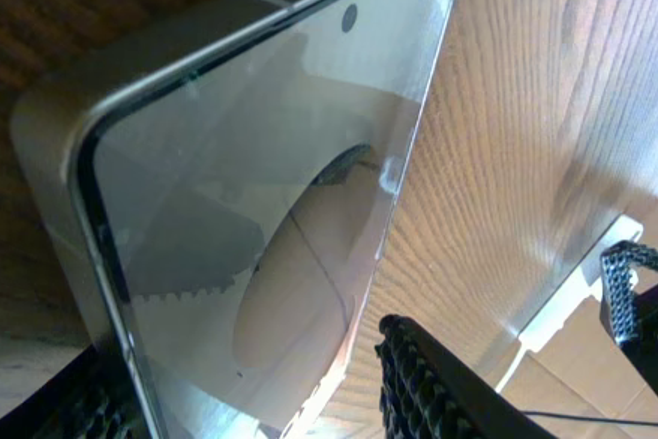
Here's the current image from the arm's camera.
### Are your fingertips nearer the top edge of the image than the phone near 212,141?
No.

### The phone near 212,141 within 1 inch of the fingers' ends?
No.

